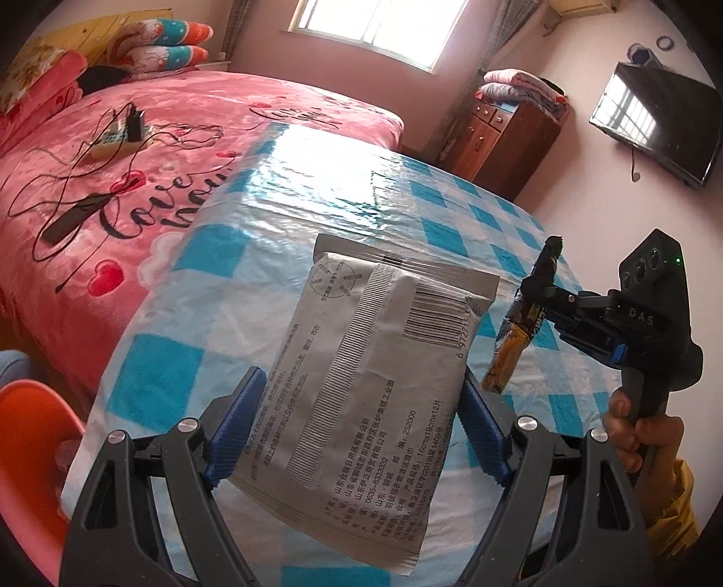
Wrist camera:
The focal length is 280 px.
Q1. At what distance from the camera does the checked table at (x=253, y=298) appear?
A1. 174 mm, roughly.

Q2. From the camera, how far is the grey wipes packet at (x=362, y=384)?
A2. Maybe 98 mm.

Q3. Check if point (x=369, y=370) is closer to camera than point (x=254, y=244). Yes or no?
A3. Yes.

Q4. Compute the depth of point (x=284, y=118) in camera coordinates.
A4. 684 mm.

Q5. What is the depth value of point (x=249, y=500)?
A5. Estimated at 98 mm.

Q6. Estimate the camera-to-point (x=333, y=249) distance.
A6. 139 mm, roughly.

